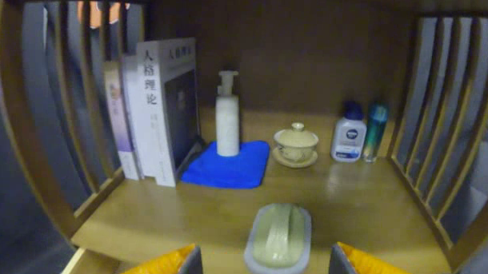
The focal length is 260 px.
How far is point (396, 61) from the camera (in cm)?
44.4
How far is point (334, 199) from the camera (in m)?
0.407
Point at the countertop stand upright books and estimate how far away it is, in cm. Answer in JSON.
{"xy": [158, 110], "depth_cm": 34.8}
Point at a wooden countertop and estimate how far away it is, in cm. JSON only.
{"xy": [361, 208], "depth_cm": 38.4}
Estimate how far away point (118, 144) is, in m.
0.384
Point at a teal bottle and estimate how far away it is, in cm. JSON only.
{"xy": [376, 129], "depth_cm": 49.6}
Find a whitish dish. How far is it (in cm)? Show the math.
Location: (296, 148)
Edges: (277, 143), (315, 146)
Apparent size = √((315 − 277)² + (146 − 143)²) = 38 px
Actual size ≈ 7.0 cm
Distance from the camera = focal length × actual size / apparent size = 260 × 7.0 / 38 = 47.9 cm
